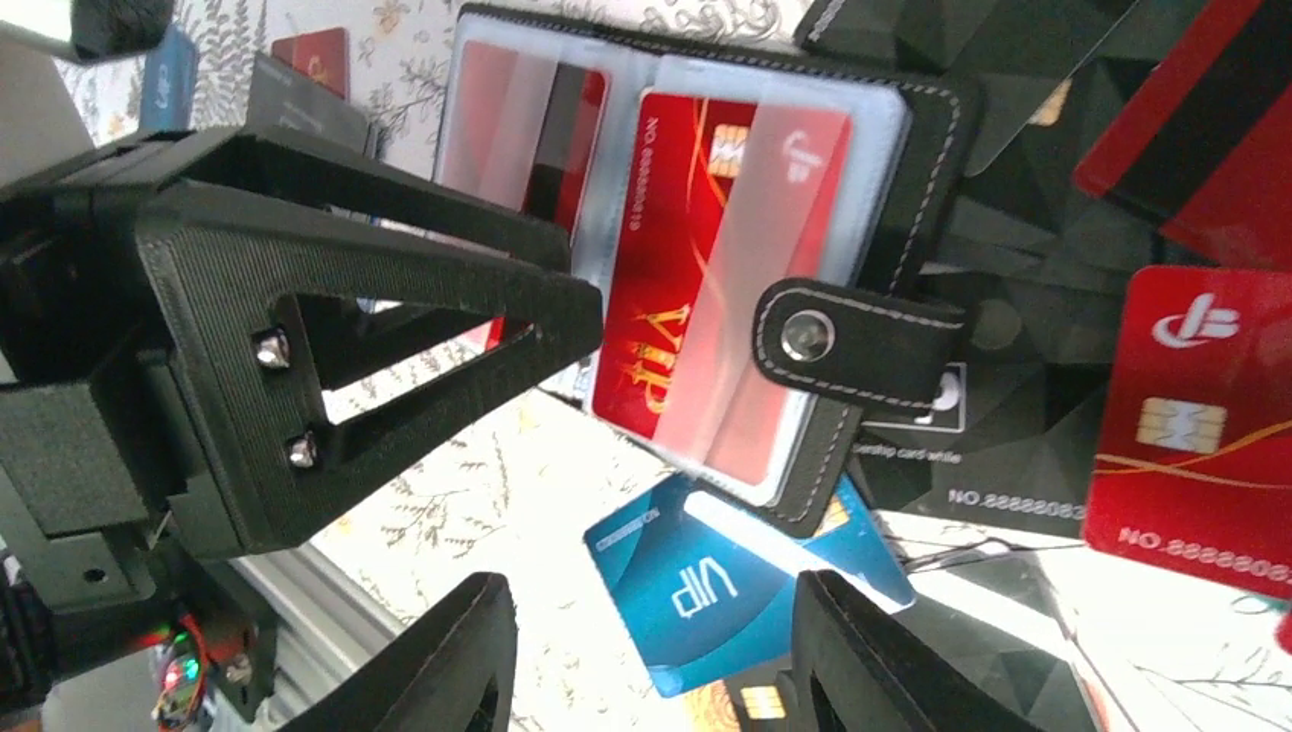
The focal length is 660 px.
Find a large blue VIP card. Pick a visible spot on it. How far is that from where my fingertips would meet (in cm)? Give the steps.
Where the fingertips would meet: at (662, 604), depth ≈ 9.5 cm
Large blue VIP card: at (697, 565), depth ≈ 17.9 cm
Ahead = object depth - fingertip depth = 17.9 - 9.5 = 8.4 cm
Right of the fingertips ≈ 1.1 cm
Down from the fingertips ≈ 1.9 cm
Straight-line distance = √(ahead² + right² + down²) = √(8.4² + 1.1² + 1.9²) = 8.7 cm
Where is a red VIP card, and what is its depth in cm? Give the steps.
Position in the image: (1190, 488)
Edge pixels: (1187, 572), (1203, 269)
Size in pixels = √((1203 - 1187)² + (572 - 269)²) = 303 px
Physical size ≈ 5.4 cm
Distance = focal length × physical size / size in pixels = 660 × 5.4 / 303 = 11.8 cm
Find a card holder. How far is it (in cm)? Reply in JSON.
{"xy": [939, 99], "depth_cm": 12.9}
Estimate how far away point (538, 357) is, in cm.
14.0
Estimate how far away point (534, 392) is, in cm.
20.9
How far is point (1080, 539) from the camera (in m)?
0.128
